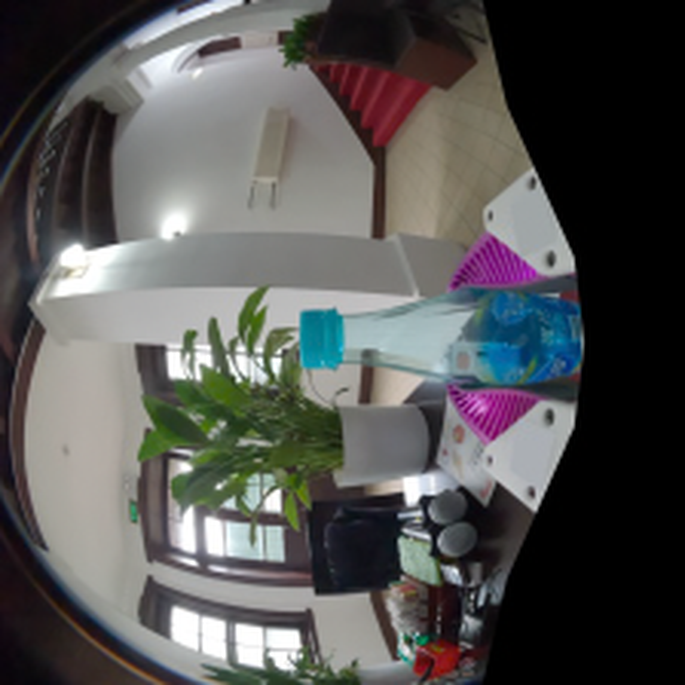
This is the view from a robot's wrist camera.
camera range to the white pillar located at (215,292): 963 millimeters
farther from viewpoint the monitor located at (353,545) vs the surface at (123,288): The surface at (123,288)
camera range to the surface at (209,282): 955 millimeters
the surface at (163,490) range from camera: 2620 millimeters
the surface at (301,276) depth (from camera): 1041 millimeters
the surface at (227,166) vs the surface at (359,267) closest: The surface at (359,267)
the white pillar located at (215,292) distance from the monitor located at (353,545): 1054 millimeters
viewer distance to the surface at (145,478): 2318 millimeters
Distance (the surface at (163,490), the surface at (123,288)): 3257 millimeters
